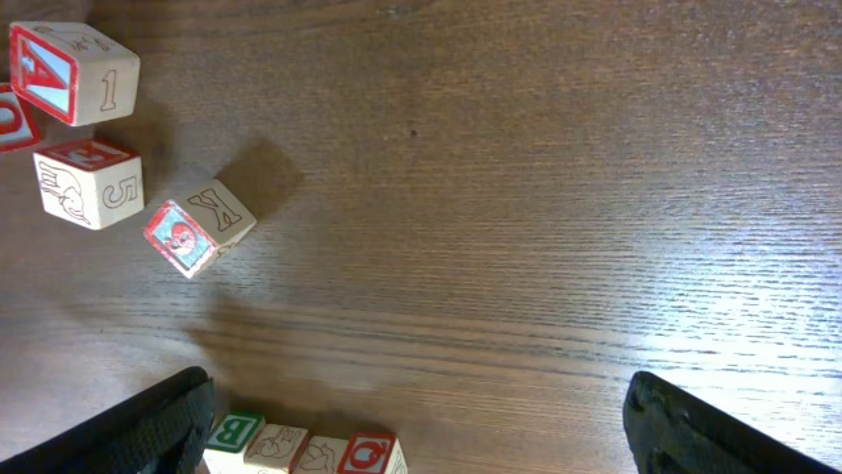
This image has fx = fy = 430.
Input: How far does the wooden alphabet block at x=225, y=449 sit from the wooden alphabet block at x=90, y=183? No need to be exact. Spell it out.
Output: seventeen centimetres
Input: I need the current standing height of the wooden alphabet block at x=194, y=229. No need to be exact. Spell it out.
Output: three centimetres
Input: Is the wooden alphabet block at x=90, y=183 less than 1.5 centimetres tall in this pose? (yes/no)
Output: no
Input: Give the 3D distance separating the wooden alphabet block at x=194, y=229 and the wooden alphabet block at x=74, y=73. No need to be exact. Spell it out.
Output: seven centimetres
